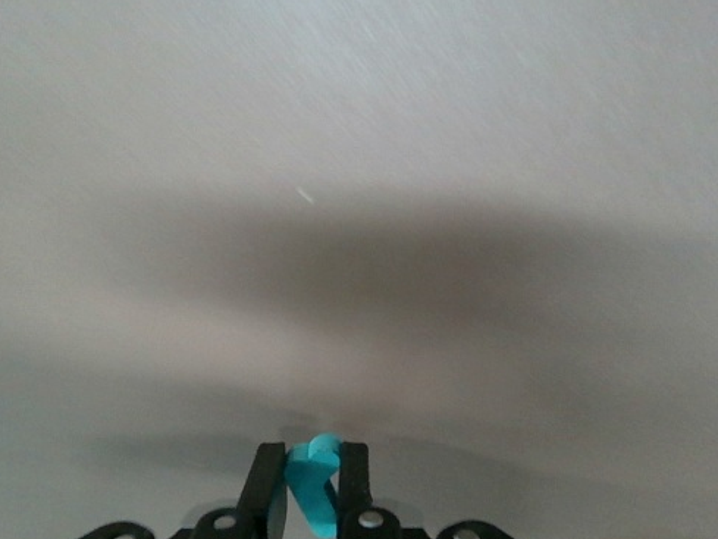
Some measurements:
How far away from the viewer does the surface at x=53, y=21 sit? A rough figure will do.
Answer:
15 centimeters.
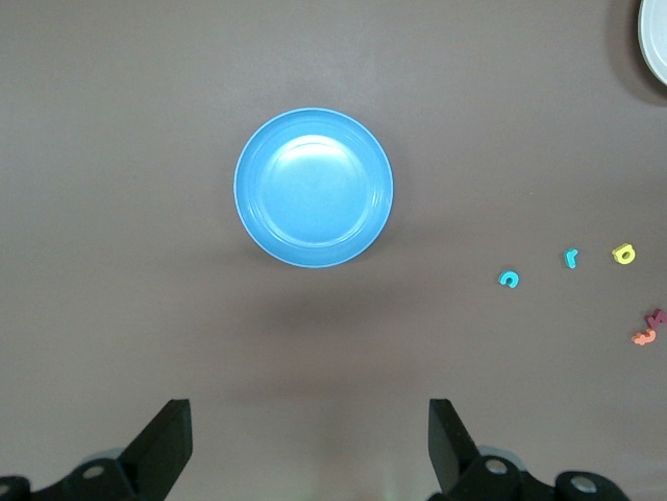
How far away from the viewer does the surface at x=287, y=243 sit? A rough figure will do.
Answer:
53 centimeters.
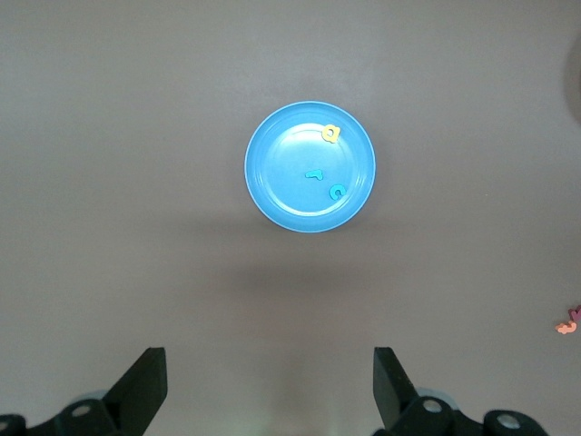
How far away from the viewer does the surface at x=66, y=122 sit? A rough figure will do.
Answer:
54 centimeters.
